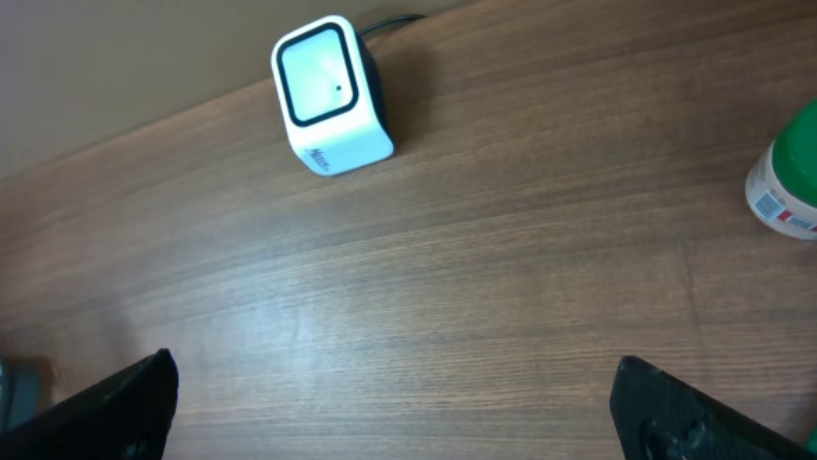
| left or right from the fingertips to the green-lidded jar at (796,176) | right |
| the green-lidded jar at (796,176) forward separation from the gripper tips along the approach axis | 0.160 m |
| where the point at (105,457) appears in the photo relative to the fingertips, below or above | below |
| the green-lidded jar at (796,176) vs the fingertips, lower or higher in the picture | higher |
